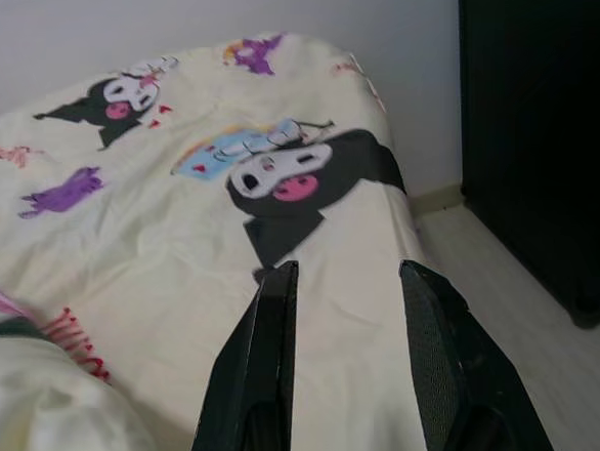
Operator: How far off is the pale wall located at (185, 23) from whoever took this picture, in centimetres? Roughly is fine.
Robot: 83cm, roughly.
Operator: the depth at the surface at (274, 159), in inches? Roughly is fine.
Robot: Looks like 18in.
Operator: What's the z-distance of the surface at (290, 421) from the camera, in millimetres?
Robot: Depth: 78mm.
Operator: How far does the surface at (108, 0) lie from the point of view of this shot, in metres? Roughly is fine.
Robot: Maybe 0.80m.
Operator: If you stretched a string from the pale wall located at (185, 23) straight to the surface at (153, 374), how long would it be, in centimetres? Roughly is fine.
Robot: Best guess: 78cm.
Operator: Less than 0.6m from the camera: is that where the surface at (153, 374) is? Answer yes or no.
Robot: Yes.
